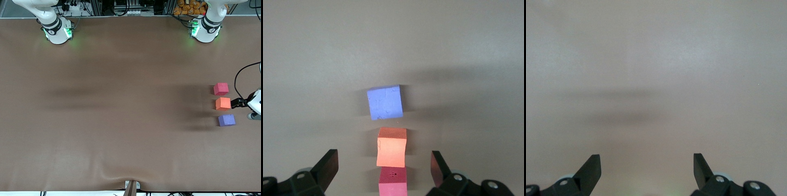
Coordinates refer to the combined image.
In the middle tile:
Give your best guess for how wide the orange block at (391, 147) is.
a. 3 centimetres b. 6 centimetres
b

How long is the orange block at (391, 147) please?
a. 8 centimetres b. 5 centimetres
a

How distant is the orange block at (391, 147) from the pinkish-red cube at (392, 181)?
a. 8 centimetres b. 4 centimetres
a

